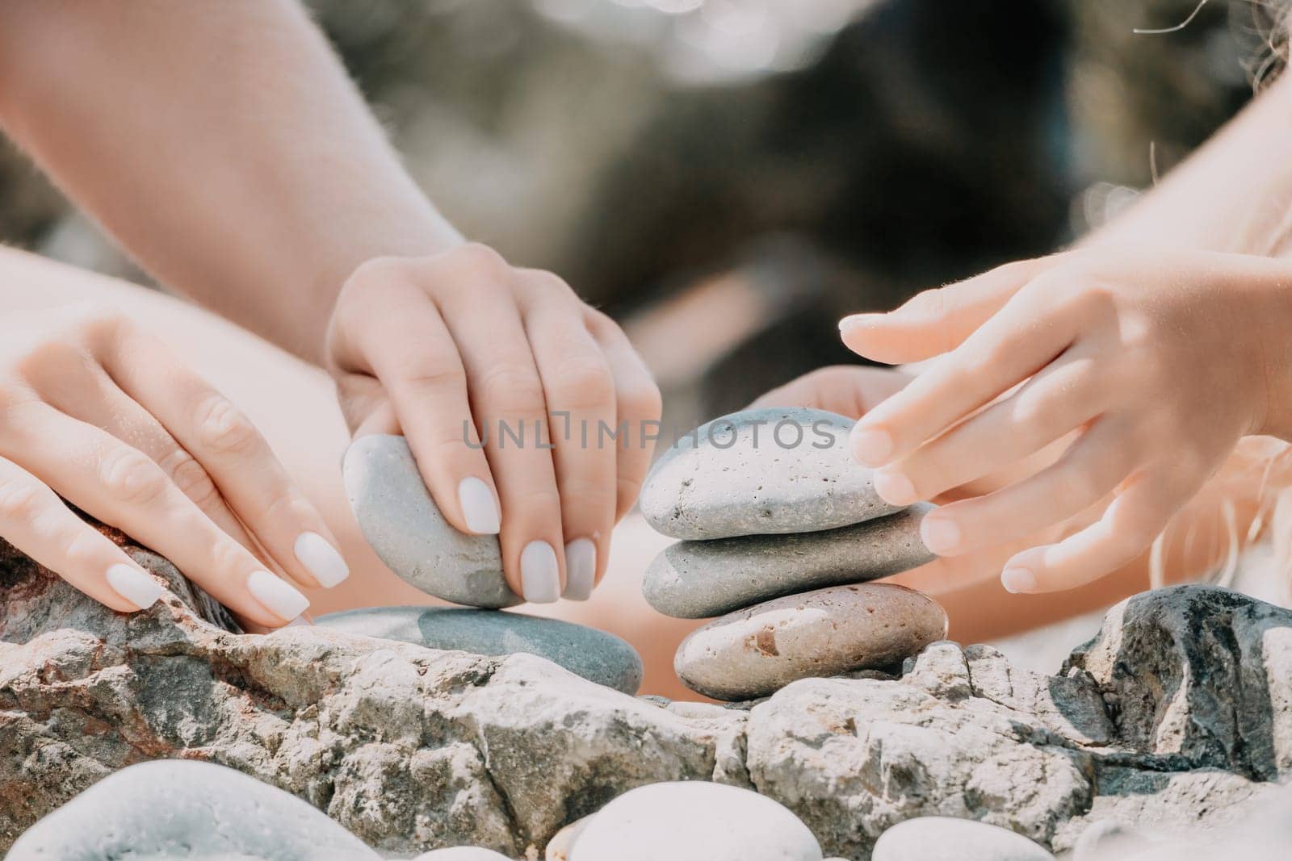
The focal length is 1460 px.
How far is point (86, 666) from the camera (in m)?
0.332
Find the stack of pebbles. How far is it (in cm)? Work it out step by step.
Location: (456, 577)
Edge pixels: (342, 477), (635, 691)
Apparent span = √((635 - 342)² + (691 - 477)²) = 363 px
Actual span ≈ 9.5 cm
Distance from the camera = focal length · actual span / apparent span = 1460 · 9.5 / 363 = 38.2 cm
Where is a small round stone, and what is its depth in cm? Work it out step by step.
Location: (501, 638)
Edge pixels: (314, 620), (639, 661)
Apparent span = √((639 - 314)² + (661 - 620)²) = 328 px
Actual span ≈ 8.4 cm
Distance from the camera = focal length · actual span / apparent span = 1460 · 8.4 / 328 = 37.4 cm
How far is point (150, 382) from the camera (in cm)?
37.6
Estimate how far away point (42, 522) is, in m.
0.338
